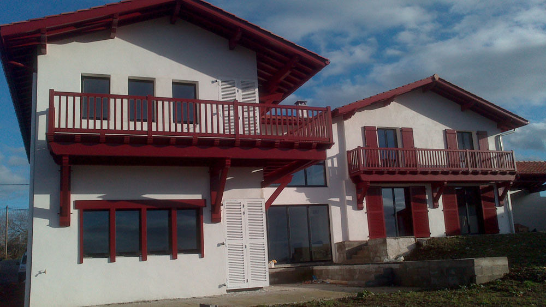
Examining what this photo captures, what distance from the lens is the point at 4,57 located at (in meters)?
13.8

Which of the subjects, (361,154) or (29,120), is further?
(361,154)

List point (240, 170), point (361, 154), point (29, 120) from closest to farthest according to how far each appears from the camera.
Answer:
1. point (240, 170)
2. point (29, 120)
3. point (361, 154)

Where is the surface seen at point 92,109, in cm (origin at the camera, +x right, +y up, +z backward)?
(-472, 114, -1396)

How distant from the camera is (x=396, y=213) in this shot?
23719 mm

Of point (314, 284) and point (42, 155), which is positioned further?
point (314, 284)

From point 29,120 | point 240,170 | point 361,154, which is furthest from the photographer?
point 361,154

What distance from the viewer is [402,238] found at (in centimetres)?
2041

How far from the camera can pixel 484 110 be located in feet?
85.6

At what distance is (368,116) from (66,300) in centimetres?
1542

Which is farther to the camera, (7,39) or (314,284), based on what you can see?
(314,284)

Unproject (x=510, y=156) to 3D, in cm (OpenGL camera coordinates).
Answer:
(1111, -15, -2503)

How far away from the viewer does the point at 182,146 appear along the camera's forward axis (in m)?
13.2

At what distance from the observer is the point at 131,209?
13820mm

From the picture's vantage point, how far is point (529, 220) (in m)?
28.7

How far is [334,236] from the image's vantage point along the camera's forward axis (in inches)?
869

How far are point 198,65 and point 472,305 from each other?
9.73 m

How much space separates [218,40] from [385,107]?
10910 mm

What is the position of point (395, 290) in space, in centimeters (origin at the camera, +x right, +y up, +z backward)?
(305, -342, -1337)

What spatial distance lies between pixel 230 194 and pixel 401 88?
11955mm

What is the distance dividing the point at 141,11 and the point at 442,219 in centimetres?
1620

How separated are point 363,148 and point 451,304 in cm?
1243

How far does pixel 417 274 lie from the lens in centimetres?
1374
